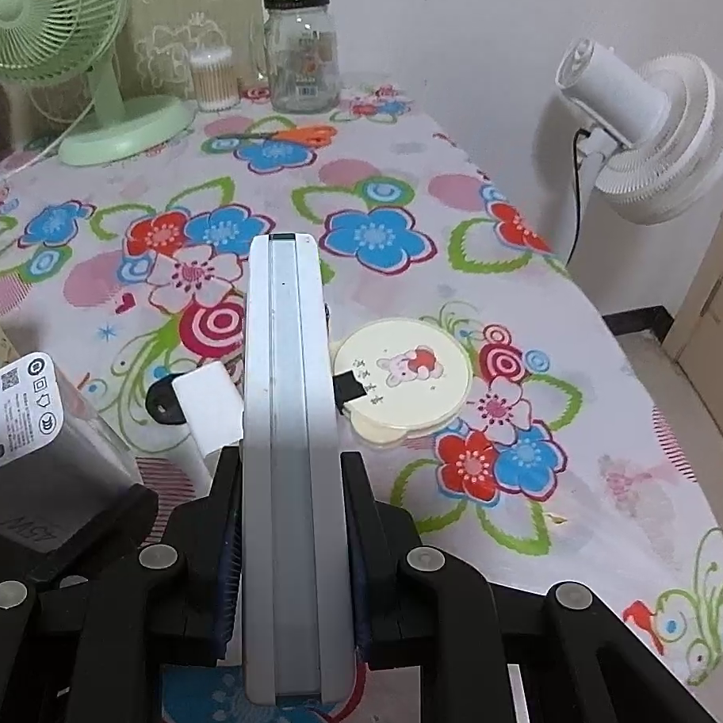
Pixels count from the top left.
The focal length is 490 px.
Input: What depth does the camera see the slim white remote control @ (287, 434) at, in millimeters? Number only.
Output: 101
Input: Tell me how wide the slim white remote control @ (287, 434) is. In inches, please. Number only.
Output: 0.8
